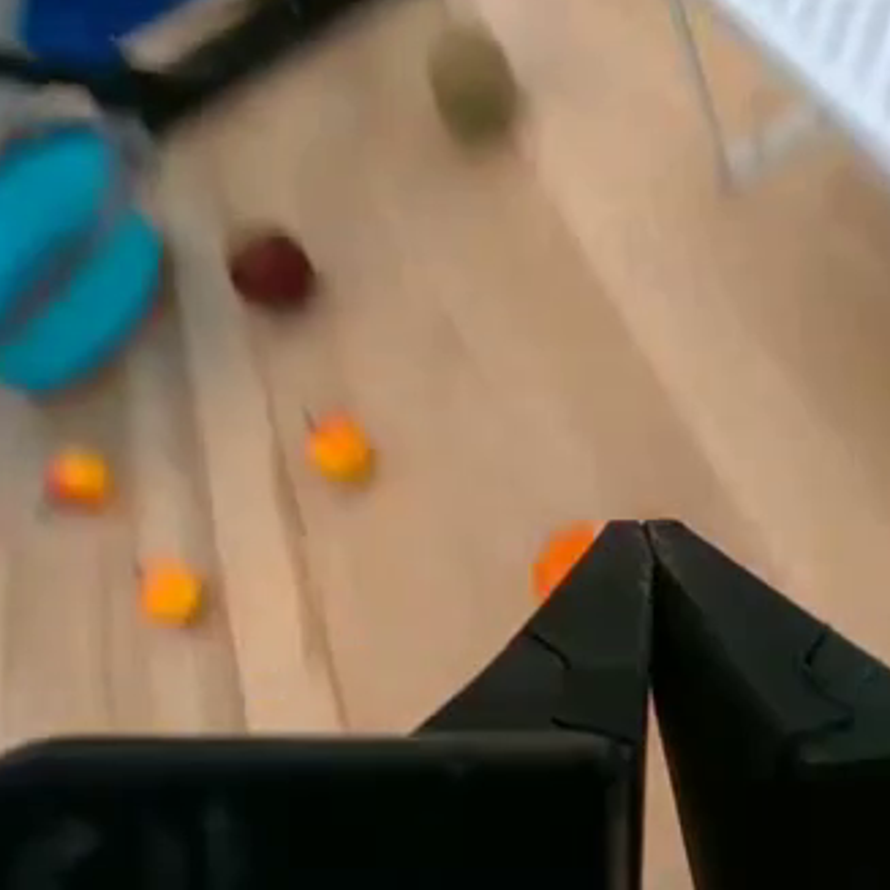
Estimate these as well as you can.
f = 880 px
Q: will need to grip the dark red ball, how wide is it
I need it in cm. Return JSON.
A: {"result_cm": 4.2}
